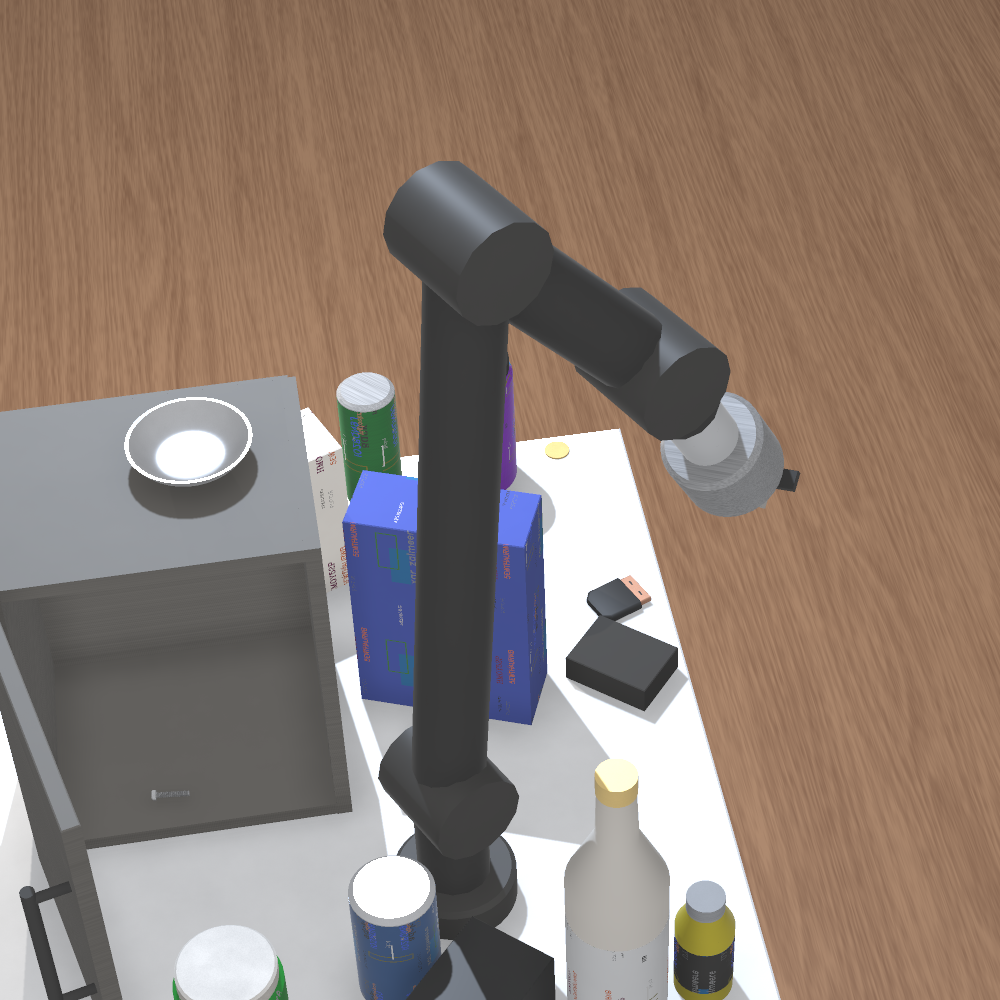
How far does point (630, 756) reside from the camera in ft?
6.967

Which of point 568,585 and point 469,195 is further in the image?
point 568,585

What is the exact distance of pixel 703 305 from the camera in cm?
363.5

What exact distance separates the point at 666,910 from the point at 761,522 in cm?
154.6

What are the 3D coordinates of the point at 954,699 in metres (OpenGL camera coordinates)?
(0.557, -0.245, -3.076)

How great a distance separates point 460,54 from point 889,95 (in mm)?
702

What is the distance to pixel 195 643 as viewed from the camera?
2.209 meters

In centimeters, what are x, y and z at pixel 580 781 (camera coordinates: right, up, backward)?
(6.8, -23.6, -210.6)

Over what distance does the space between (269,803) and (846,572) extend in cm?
132.9

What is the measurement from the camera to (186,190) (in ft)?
12.725

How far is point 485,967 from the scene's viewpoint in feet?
6.202

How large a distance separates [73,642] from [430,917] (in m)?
0.479

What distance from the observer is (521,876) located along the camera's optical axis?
203.6cm

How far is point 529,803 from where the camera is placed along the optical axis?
2091mm

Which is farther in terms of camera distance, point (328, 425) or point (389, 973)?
point (328, 425)

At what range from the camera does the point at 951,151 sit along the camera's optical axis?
388.1cm

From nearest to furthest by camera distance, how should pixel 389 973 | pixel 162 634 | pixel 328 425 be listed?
pixel 389 973 → pixel 162 634 → pixel 328 425

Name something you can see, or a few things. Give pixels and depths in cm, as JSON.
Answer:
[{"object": "can", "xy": [393, 926], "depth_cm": 186.1}]
